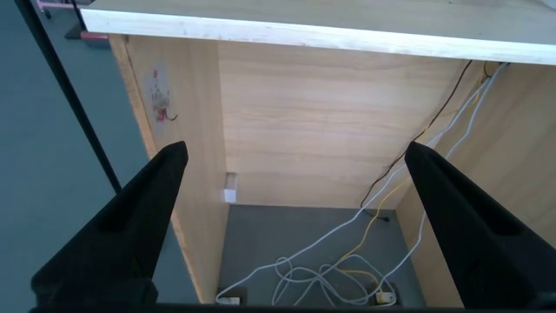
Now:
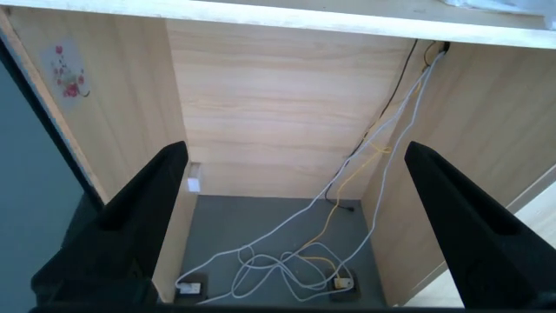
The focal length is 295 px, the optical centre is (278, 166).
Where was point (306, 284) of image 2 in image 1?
[348, 299]
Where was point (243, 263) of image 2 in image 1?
[282, 276]
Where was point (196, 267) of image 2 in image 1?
[237, 282]
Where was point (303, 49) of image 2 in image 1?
[356, 60]
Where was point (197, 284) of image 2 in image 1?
[236, 299]
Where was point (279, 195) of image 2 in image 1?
[312, 204]
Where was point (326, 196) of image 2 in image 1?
[362, 206]
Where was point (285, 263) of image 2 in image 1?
[324, 276]
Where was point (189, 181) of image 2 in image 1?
[226, 191]
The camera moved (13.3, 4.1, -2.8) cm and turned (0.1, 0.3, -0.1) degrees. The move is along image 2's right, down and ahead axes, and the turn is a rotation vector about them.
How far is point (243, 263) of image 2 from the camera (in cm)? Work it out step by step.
Same point in image 1: (282, 276)
Lens distortion: small
With the camera's turn undone = (282, 276) rotated by (-0.1, -0.3, 0.1) degrees = (280, 277)
Disparity in x = 280 - 243 = 37 px
Pixels from centre = 280 - 278 = 2 px
Depth = (focal length · move right - pixels from centre · move ahead) / disparity = (295 · 13.3 - 2 · (-2.8)) / 37 = (3923.5 - (-5.6)) / 37 = 3929.1 / 37 = 106.2 cm
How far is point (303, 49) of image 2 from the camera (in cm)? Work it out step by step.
Same point in image 1: (356, 60)
Lens distortion: small
With the camera's turn undone = (356, 60) rotated by (-0.1, -0.3, 0.1) degrees = (354, 61)
Disparity in x = 354 - 303 = 51 px
Pixels from centre = 354 - 278 = 76 px
Depth = (focal length · move right - pixels from centre · move ahead) / disparity = (295 · 13.3 - 76 · (-2.8)) / 51 = (3923.5 - (-212.8)) / 51 = 4136.3 / 51 = 81.1 cm
